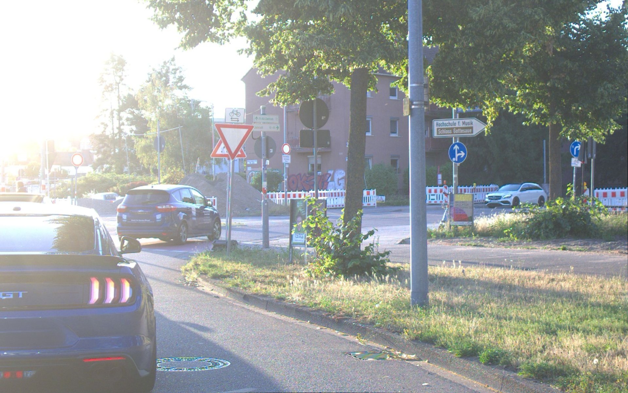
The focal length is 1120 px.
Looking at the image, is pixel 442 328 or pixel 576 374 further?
pixel 442 328

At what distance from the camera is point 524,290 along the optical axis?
14.7 metres

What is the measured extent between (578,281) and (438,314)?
15.1ft

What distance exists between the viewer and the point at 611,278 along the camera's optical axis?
1633 cm

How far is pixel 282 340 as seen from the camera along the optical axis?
11142mm

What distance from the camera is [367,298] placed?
44.5 feet

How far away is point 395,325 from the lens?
36.4ft

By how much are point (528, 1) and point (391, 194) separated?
175ft

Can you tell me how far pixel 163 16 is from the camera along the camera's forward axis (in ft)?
64.1

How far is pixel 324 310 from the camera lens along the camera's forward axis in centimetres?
1270

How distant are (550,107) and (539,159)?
166ft

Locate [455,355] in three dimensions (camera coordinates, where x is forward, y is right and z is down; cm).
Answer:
(938, 120, 136)

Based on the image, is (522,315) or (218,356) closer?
(218,356)

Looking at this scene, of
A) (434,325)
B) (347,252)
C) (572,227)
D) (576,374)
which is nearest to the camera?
(576,374)

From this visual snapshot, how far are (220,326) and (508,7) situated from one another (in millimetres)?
5573

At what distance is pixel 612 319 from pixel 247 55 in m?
11.6

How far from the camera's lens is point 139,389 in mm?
7713

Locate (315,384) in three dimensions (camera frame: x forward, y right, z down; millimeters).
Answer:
(8640, 28, 1473)

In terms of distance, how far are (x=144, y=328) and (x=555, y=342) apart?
409 cm

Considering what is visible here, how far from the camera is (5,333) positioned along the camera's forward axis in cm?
685

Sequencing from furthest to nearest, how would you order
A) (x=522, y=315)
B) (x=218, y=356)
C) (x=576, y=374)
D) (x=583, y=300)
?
(x=583, y=300) > (x=522, y=315) > (x=218, y=356) > (x=576, y=374)

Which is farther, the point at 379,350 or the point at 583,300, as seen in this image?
the point at 583,300

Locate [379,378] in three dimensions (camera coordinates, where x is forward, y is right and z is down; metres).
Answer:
(8.95, 0.54, 1.47)
